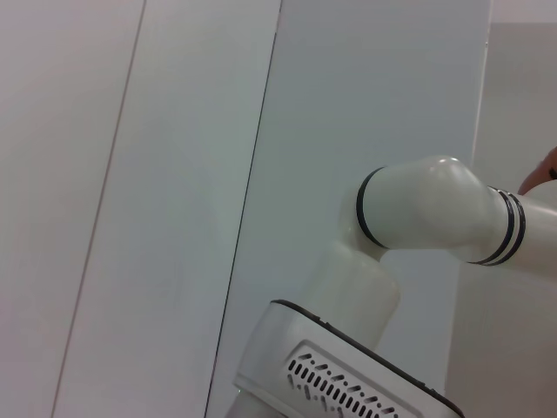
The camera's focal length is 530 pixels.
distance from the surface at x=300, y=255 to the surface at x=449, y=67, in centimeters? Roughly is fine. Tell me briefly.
I'd say 41 centimeters.
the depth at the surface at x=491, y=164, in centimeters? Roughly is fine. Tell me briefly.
183 centimeters or so.
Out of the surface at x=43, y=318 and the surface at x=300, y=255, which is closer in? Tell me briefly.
The nearer one is the surface at x=43, y=318.
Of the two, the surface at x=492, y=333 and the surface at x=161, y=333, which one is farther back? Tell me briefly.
I think the surface at x=492, y=333.
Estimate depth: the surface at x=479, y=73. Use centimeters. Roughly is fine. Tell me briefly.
Looks like 90 centimeters.
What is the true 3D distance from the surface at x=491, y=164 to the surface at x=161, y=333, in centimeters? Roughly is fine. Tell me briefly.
About 144 centimeters.
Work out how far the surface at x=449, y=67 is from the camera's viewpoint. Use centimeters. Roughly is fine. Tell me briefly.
Its depth is about 92 centimeters.
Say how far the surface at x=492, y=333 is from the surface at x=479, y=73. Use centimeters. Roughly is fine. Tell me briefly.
Roughly 106 centimeters in a straight line.
